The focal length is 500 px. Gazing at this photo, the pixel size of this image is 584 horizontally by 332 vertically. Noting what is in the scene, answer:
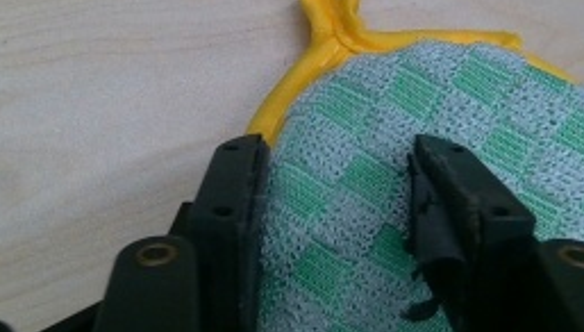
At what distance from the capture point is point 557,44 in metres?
0.15

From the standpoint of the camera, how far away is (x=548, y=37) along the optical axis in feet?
0.49

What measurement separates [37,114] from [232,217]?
0.283 feet

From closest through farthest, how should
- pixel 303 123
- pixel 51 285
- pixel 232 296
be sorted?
pixel 232 296 → pixel 303 123 → pixel 51 285

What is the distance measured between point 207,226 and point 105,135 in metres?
0.07

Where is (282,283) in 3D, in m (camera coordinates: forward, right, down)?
(0.094, -0.002, 0.022)

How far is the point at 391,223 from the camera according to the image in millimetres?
98

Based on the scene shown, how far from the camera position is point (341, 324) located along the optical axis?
9.7cm

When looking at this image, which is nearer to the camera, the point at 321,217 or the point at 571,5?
the point at 321,217

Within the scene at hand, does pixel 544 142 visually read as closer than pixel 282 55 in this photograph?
Yes

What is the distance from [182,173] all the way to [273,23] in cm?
5.1

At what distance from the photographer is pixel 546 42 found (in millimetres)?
149

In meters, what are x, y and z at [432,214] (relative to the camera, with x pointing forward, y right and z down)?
(0.081, 0.023, 0.008)

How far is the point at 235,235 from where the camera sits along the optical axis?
72 millimetres

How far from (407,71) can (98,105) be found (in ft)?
0.27

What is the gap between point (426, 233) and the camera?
0.264 ft

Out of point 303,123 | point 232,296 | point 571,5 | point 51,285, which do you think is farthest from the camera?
point 571,5

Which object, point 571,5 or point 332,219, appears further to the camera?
point 571,5

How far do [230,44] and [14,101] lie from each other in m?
0.06

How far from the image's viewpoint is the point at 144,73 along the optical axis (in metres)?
0.14

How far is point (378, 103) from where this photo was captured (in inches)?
4.36

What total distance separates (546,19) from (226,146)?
116mm

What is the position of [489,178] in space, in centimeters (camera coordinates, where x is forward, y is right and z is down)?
(7.8, 3.1, 0.2)
